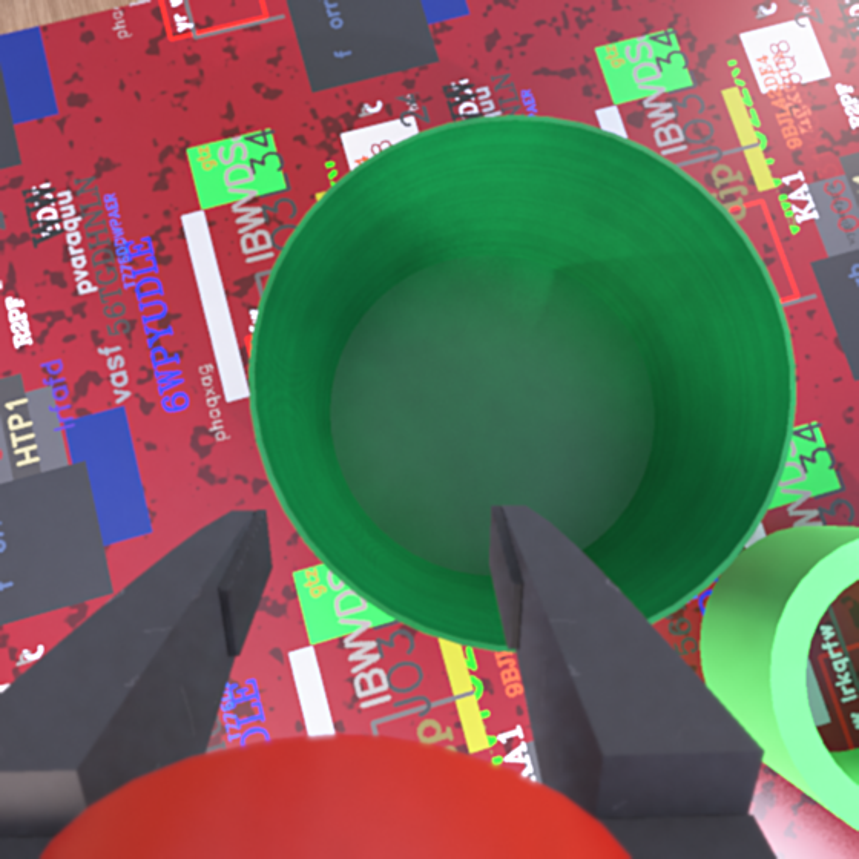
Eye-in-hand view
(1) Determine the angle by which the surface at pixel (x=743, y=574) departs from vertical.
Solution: 0 deg
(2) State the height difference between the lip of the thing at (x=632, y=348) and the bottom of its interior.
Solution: 7.3 centimetres
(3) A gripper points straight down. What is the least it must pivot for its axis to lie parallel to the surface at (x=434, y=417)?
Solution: 90 deg
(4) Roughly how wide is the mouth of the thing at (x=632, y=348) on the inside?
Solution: 15.4 centimetres
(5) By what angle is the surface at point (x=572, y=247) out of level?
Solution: 80 deg
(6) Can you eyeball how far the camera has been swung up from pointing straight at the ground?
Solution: 8 deg
